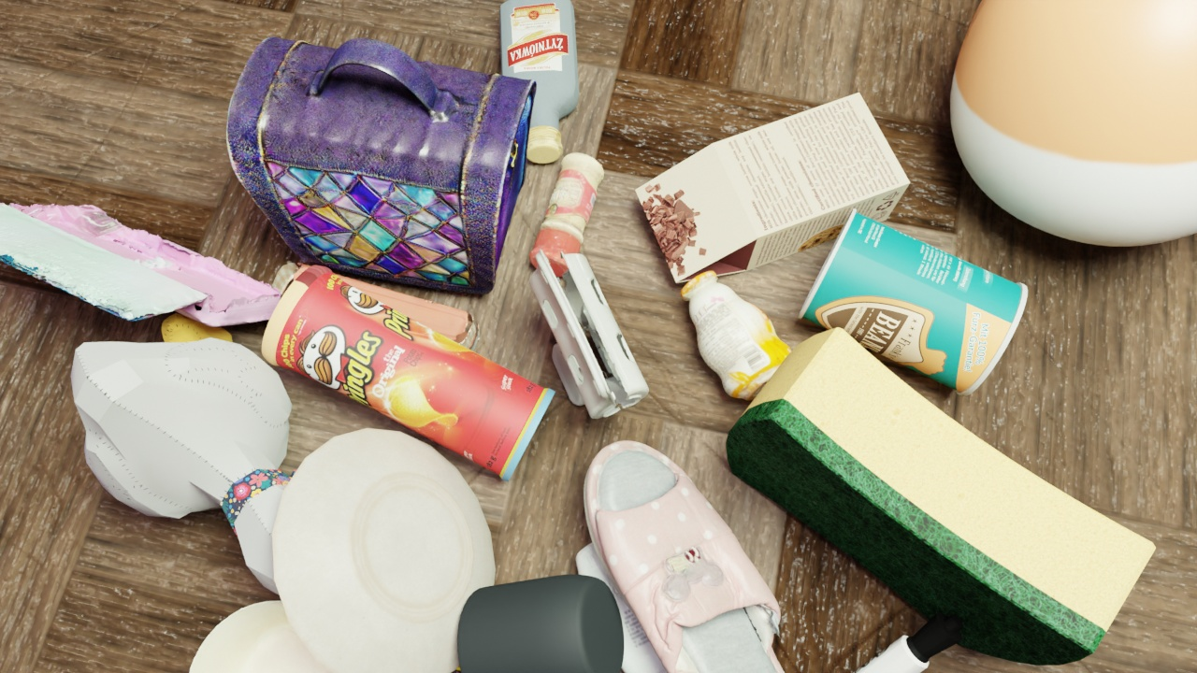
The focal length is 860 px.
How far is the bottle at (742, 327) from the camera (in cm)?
71.0
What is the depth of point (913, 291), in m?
0.65
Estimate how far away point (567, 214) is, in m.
0.74
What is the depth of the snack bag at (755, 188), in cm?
74.6
